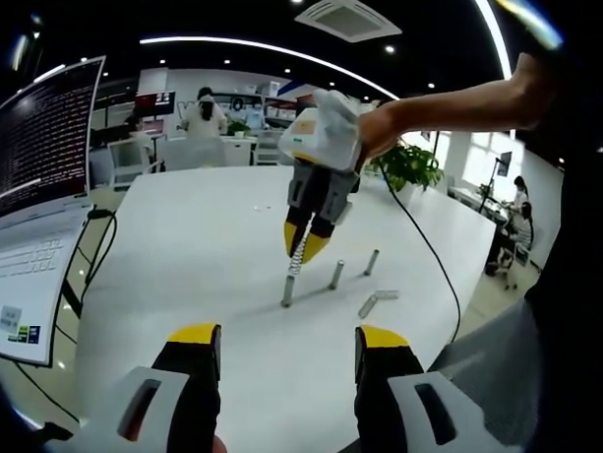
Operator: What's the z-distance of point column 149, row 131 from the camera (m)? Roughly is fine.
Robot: 2.3
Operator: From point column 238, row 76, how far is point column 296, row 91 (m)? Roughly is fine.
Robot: 1.8
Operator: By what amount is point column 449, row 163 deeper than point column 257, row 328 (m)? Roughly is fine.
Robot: 4.0
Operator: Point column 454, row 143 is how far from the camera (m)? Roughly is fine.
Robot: 4.1
